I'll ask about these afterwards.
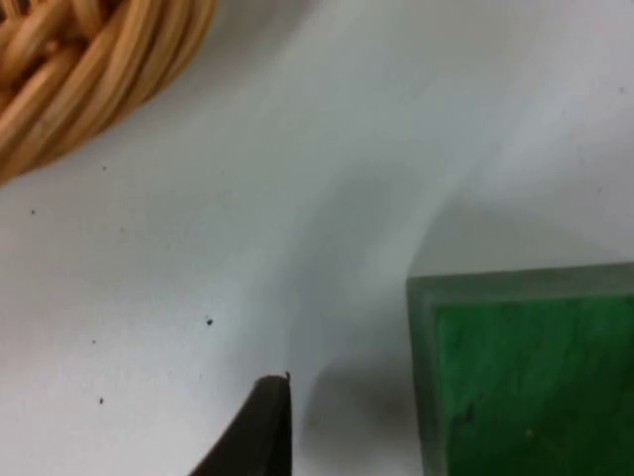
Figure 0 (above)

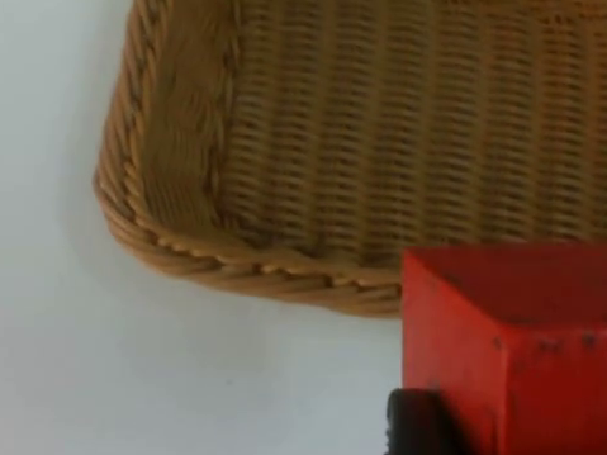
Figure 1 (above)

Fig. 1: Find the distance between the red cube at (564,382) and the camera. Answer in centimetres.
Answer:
8.7 cm
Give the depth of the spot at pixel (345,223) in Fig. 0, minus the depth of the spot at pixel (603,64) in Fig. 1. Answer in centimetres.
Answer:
-22.6 cm
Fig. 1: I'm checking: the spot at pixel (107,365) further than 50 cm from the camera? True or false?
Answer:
false
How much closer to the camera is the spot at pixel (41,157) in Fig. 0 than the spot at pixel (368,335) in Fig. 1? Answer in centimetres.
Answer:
24.9 cm
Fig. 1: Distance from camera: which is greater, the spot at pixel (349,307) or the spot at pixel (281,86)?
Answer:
the spot at pixel (281,86)
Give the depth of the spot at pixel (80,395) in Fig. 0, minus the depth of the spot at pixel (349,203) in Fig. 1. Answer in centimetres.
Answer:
-19.2 cm
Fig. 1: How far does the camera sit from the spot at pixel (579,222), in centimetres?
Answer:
33.1 cm
